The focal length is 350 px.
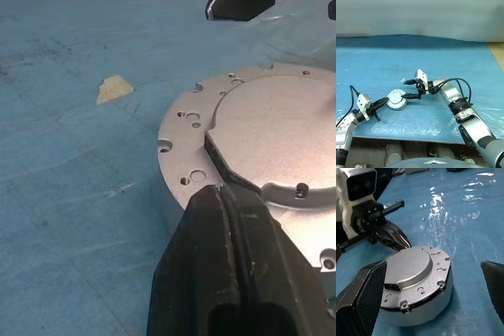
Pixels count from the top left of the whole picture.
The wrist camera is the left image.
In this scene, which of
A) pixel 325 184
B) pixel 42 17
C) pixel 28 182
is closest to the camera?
pixel 325 184

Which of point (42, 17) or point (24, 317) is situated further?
point (42, 17)

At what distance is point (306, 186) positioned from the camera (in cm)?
10.1

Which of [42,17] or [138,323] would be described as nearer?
[138,323]

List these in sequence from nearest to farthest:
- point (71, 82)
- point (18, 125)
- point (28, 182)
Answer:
point (28, 182), point (18, 125), point (71, 82)

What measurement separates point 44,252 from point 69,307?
2.5 cm

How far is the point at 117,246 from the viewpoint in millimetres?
132

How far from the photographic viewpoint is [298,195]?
0.10 m

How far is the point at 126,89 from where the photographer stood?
0.22 meters

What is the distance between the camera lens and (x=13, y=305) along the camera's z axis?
113mm

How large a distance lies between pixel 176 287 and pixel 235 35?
0.918 ft

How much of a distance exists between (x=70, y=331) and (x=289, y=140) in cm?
9.2

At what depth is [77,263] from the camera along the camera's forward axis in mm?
126

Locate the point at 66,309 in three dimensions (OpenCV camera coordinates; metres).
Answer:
(-0.033, 0.045, 0.112)

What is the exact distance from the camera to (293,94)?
0.417 ft

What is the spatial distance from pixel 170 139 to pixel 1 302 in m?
0.08

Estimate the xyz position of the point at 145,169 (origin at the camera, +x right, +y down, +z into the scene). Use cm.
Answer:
(-1.1, 0.1, 16.6)

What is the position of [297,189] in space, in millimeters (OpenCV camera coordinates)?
(39, 6, 103)

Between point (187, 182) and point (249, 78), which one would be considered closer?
point (187, 182)

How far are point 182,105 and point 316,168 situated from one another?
58mm

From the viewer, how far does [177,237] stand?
0.07 metres

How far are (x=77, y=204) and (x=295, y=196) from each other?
90 millimetres

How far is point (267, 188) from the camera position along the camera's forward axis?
0.338 ft
